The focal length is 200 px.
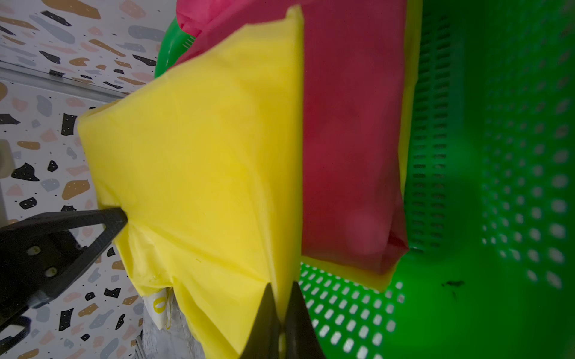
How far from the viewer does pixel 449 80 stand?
141 millimetres

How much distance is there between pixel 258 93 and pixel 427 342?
0.438 feet

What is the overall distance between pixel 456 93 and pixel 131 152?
0.229m

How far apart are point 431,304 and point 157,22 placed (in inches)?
16.04

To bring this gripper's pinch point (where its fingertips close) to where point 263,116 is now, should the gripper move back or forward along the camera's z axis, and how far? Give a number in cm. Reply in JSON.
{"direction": "back", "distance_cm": 2.5}

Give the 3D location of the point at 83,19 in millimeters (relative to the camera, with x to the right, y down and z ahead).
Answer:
(-283, -210, 284)

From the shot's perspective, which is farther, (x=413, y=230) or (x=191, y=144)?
(x=413, y=230)

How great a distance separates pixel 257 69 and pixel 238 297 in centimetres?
10.4

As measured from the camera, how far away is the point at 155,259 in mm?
162

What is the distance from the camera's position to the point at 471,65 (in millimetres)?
133

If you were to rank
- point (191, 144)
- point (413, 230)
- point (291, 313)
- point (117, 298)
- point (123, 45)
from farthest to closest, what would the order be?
point (117, 298) → point (123, 45) → point (413, 230) → point (191, 144) → point (291, 313)

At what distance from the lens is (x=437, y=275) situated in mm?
135

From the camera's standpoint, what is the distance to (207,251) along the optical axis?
11.7 centimetres

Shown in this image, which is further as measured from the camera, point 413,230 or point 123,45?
point 123,45

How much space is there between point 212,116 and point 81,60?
20.90 inches

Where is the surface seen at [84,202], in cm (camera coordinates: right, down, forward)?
(-56.2, 6.3, 56.8)

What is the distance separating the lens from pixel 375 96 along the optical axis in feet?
0.367

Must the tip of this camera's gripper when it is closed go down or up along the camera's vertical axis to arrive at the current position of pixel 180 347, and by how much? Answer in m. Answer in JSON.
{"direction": "down", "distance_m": 0.301}

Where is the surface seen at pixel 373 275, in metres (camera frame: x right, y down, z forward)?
(0.063, 0.063, 0.141)

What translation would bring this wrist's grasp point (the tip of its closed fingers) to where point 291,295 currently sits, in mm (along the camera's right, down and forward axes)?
(2, -8, -17)

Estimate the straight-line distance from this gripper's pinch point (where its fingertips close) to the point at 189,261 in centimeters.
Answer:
7.2

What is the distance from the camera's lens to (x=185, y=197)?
11.7 cm

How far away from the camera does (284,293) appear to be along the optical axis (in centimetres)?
7.9

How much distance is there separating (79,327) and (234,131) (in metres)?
0.874

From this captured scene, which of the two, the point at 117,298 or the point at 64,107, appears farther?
the point at 117,298

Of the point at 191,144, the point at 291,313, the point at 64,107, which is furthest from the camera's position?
the point at 64,107

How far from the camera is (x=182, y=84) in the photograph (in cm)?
9.1
